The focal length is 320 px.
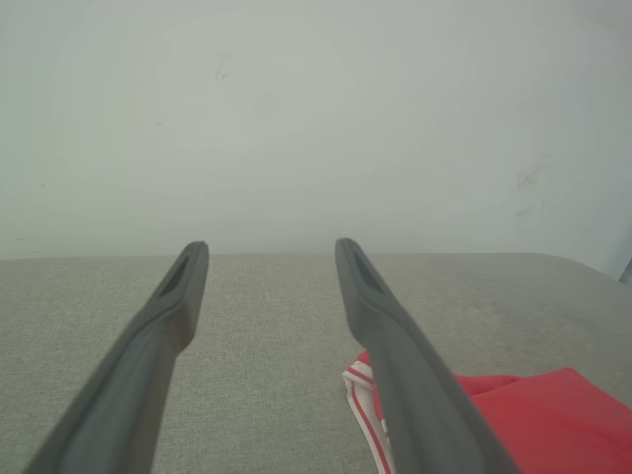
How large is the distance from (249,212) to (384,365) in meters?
0.610

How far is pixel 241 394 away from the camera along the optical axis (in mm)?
258

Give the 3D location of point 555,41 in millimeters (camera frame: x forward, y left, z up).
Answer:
(670, -494, 403)

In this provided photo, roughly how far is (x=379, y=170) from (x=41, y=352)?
624 mm

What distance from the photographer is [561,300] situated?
474mm

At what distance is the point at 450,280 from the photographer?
0.484m

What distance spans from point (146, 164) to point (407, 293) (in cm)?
49.7

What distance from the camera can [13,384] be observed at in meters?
0.229

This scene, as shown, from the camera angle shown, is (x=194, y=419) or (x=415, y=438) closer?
(x=415, y=438)

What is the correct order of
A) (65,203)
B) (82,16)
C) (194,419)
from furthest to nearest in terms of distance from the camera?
1. (65,203)
2. (82,16)
3. (194,419)

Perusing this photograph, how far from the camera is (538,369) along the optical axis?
337mm

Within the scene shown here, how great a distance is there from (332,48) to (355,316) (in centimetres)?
59.6

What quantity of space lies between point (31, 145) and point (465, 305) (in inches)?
28.62

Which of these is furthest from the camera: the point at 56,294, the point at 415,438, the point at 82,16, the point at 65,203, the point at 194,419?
the point at 65,203

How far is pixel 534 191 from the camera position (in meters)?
0.835

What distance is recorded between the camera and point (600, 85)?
74.6 cm

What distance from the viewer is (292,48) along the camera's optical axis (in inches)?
21.48

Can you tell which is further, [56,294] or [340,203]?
[340,203]

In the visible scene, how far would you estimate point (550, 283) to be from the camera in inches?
20.48

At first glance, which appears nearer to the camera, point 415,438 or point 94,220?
point 415,438

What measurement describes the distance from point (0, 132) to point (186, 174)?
1.033 feet

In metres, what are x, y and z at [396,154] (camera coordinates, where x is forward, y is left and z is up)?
(0.689, -0.169, 0.175)

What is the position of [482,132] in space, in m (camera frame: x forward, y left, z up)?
(0.721, -0.362, 0.228)
